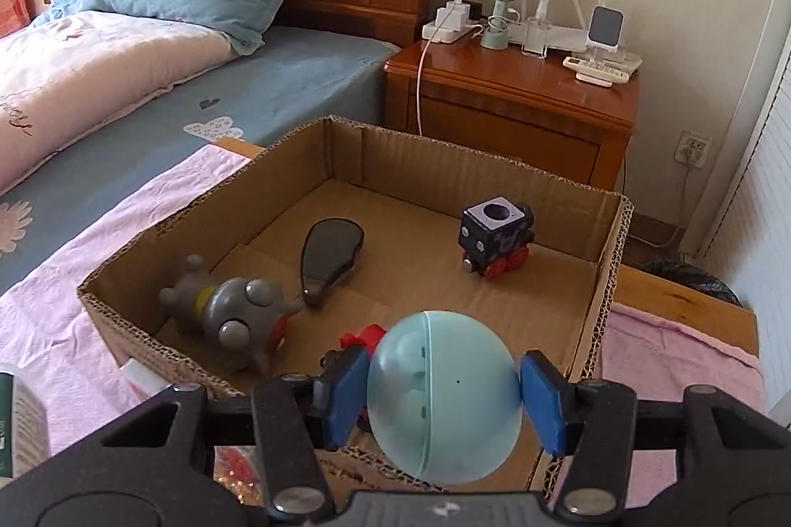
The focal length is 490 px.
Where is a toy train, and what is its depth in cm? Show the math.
Position in the image: (497, 236)
Edge pixels: (496, 197), (496, 278)
Apparent size = 278 - 197 = 81 px
Actual size ~ 5.6 cm
Distance = focal length * actual size / apparent size = 490 * 5.6 / 81 = 33.9 cm
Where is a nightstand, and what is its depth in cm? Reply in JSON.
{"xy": [508, 102], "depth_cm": 85.1}
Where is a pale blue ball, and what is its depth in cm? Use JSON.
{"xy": [442, 383], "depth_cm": 12.4}
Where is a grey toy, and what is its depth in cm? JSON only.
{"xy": [240, 314], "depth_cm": 24.7}
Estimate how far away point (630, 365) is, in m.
0.31
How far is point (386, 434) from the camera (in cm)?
12.7
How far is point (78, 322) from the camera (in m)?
0.28
